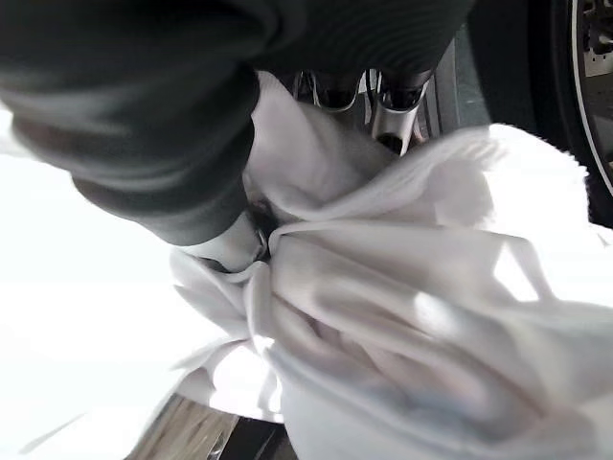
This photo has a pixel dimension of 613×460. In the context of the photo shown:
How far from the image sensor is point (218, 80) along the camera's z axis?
2.05 inches

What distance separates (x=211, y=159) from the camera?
6.3cm

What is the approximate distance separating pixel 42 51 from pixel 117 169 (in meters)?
0.023

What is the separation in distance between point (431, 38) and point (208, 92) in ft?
0.165

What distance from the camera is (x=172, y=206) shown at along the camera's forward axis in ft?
0.223

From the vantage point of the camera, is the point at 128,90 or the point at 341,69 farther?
the point at 341,69

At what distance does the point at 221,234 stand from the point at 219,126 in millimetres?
28

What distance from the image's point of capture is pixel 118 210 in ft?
0.221

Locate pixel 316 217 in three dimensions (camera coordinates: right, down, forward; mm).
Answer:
(7, -8, 82)

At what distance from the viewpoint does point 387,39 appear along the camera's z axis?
0.209 feet

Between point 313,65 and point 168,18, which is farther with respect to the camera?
point 313,65

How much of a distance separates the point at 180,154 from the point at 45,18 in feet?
0.086

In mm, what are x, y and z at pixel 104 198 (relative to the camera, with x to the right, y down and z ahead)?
(-40, -10, 66)

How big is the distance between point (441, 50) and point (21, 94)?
83mm

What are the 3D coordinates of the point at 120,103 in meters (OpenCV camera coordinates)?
(-0.026, -0.021, 0.045)

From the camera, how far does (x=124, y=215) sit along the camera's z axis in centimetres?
6.8

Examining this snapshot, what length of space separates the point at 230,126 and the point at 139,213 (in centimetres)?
2.8

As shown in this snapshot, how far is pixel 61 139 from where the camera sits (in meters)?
0.051

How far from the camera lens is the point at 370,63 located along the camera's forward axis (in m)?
0.070

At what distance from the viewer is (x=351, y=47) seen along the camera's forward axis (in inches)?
2.53

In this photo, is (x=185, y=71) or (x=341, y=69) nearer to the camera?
(x=185, y=71)
